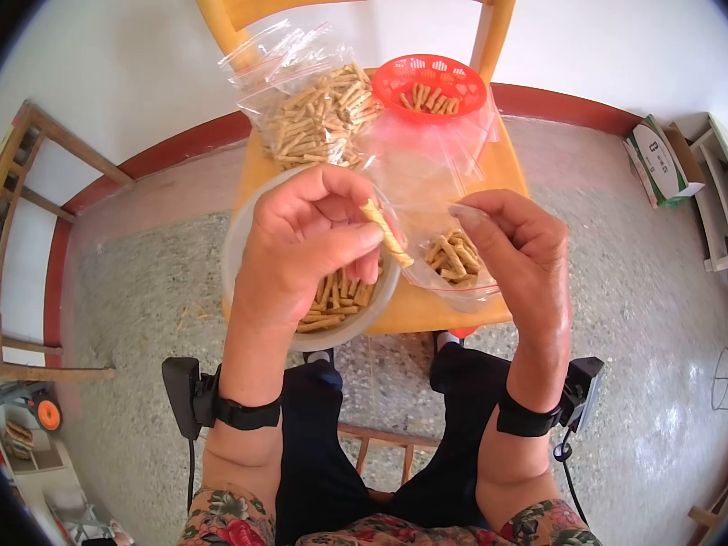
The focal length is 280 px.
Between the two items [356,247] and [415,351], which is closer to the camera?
[356,247]

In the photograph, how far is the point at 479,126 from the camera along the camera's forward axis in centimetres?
34.1

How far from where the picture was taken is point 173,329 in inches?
29.96

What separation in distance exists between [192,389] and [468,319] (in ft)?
0.934

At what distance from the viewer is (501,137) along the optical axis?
33.8cm

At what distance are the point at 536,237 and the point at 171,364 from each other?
0.275m

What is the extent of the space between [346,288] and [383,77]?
31.3 cm

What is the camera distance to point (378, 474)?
2.066 ft

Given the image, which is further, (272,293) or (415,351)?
(415,351)

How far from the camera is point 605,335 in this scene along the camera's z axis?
61.4 cm

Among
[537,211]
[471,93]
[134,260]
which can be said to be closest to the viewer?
[537,211]

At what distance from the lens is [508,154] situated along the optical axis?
0.333 metres

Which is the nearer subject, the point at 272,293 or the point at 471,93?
the point at 272,293

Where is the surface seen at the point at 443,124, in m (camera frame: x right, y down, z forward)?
(0.111, -0.212, 0.349)

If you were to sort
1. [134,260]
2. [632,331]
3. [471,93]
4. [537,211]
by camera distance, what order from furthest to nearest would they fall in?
[134,260]
[632,331]
[471,93]
[537,211]

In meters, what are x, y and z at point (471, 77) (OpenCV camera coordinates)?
(0.159, -0.298, 0.328)

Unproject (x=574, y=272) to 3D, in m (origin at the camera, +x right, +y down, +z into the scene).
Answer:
(0.631, 0.000, 0.669)

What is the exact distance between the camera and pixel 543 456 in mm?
183

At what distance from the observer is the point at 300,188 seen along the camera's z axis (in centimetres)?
14.3

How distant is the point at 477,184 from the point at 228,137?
95.7 cm

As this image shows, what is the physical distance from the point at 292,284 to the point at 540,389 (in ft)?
0.593

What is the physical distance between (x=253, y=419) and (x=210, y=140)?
1054mm

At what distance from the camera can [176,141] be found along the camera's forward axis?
835 millimetres
